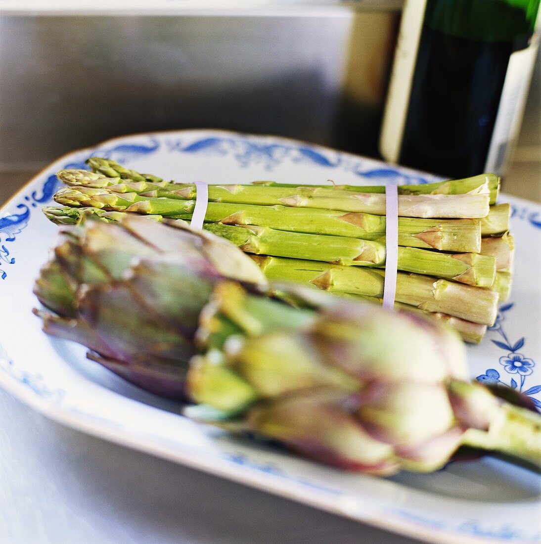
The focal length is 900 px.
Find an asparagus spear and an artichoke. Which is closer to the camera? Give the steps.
Asparagus spear: at (334, 249), depth ≈ 41.5 cm
Artichoke: at (136, 295), depth ≈ 35.3 cm
Compare the depths: 35.3 < 41.5
Answer: artichoke
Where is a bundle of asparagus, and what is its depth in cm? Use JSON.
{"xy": [334, 232], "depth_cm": 41.8}
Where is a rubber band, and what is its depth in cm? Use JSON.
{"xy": [391, 245], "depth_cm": 41.4}
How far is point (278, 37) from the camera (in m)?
0.547
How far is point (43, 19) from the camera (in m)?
0.515
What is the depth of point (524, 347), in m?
0.434
